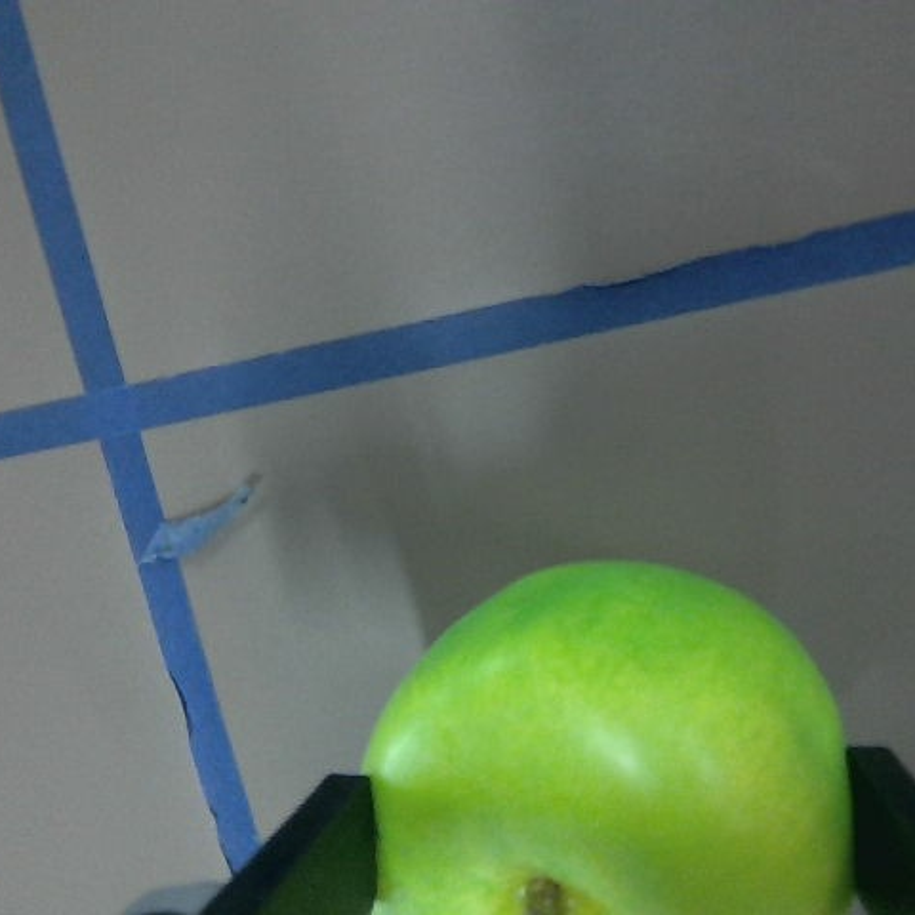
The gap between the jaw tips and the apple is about 1.2 inches.
